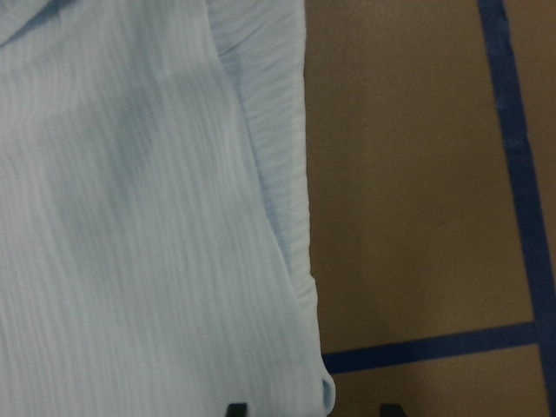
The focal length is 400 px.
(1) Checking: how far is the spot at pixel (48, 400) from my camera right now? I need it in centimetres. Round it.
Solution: about 18 cm
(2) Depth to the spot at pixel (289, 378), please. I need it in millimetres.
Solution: about 165 mm
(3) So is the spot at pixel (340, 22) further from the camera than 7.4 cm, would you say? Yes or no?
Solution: yes
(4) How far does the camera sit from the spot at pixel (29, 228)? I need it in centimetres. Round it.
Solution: about 18 cm
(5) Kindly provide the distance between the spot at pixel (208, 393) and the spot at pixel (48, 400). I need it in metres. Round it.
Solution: about 0.08 m
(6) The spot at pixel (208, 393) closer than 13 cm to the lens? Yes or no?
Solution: no
